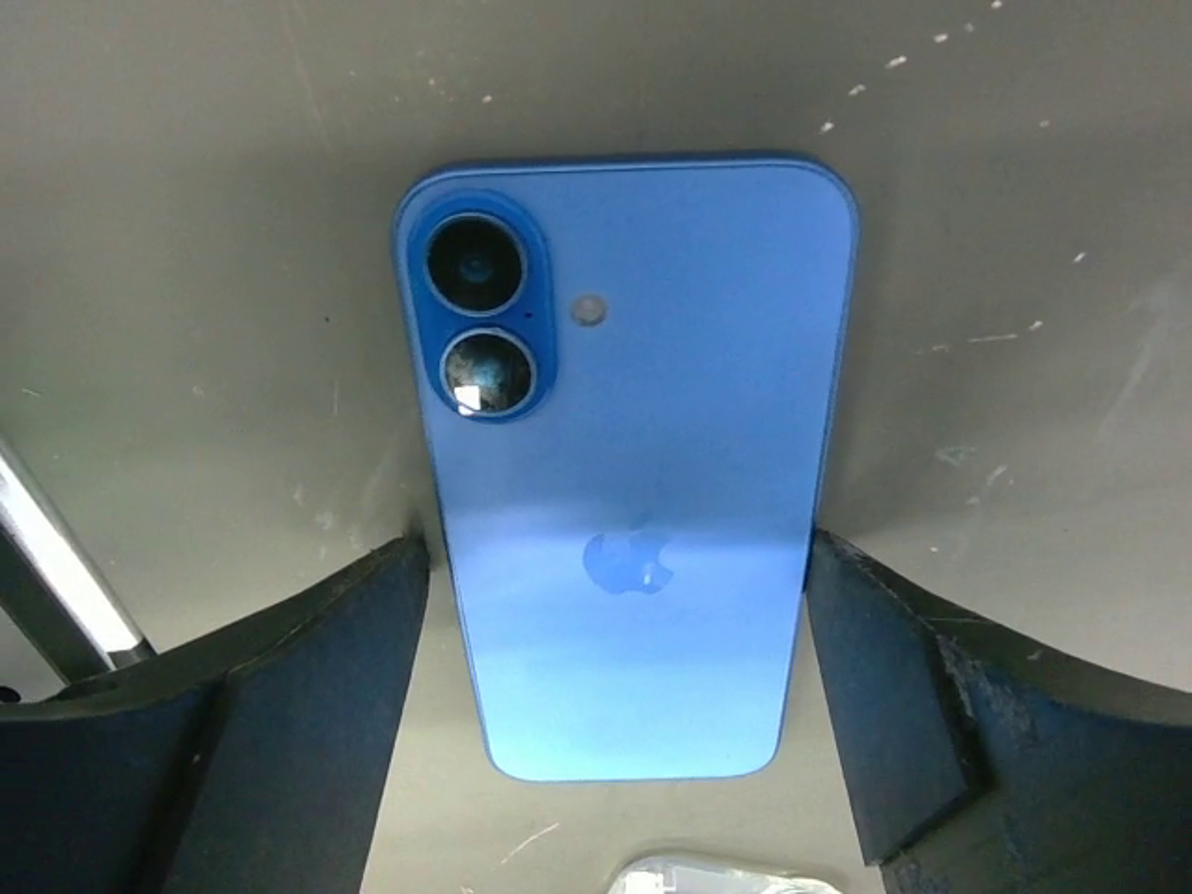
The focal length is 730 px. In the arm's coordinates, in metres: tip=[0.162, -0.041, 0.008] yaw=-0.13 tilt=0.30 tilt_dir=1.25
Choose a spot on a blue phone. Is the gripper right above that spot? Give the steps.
Blue phone: pixel (626, 325)
Spot straight below the gripper: (610, 541)
Offset right in the image ≈ 0.003 m
Offset up in the image ≈ 0.052 m
Image right, in the arm's axes = (cos(yaw), sin(yaw)) = (cos(-0.13), sin(-0.13)) = (0.992, -0.130)
Image up, in the arm's axes = (-sin(yaw), cos(yaw)) = (0.130, 0.992)
Move = offset right × image right + offset up × image up = 0.003 × (0.992, -0.130) + 0.052 × (0.130, 0.992) = (0.010, 0.051) m
New position = tip + move = (0.162, -0.041) + (0.010, 0.051) = (0.172, 0.010) m
Distance to move = √(0.010² + 0.051²) = 0.052 m
Lined up (within 0.02 m)? 0.052 ≥ 0.02, so no
